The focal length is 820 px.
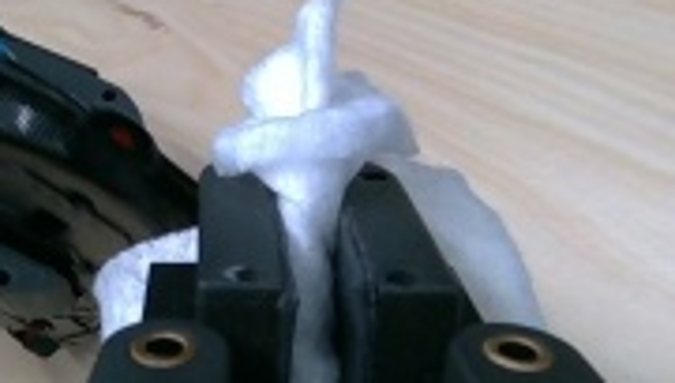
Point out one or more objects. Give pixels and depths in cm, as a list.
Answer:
- car (35, 174): 15.1 cm
- bunched wipe (316, 148): 9.8 cm

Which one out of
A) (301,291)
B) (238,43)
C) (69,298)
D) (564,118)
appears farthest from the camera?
(238,43)

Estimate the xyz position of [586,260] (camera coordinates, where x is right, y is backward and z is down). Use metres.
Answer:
(0.060, -0.213, 0.017)

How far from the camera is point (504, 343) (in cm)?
7.3

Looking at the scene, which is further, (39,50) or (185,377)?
(39,50)

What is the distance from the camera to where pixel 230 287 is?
0.074m

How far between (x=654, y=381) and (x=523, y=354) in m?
0.129

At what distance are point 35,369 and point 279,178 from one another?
184 mm

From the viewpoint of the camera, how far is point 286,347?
0.254ft

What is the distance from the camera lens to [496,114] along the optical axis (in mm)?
256

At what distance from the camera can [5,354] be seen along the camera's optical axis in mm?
256

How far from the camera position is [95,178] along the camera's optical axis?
0.493ft

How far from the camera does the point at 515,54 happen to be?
271 mm

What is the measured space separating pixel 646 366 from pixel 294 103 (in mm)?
118

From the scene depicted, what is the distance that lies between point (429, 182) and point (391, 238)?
32mm

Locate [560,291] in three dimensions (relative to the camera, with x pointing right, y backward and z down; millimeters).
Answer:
(53, -210, 24)

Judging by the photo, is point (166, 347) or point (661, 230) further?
point (661, 230)

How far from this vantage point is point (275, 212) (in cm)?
9.0
